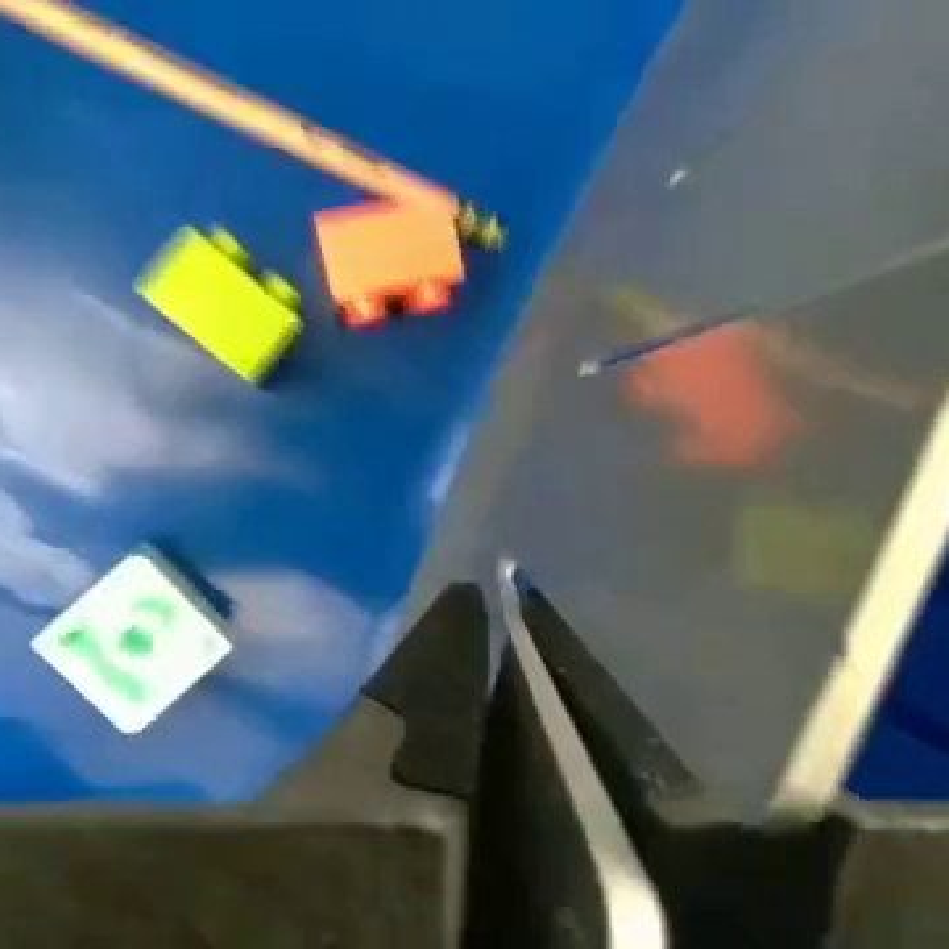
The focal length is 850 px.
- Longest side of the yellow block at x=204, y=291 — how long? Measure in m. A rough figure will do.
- 0.04 metres
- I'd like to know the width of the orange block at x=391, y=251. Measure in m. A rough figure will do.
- 0.03 metres
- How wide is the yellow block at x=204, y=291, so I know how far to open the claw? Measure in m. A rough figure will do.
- 0.02 metres
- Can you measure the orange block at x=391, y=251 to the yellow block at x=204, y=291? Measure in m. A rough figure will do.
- 0.05 metres
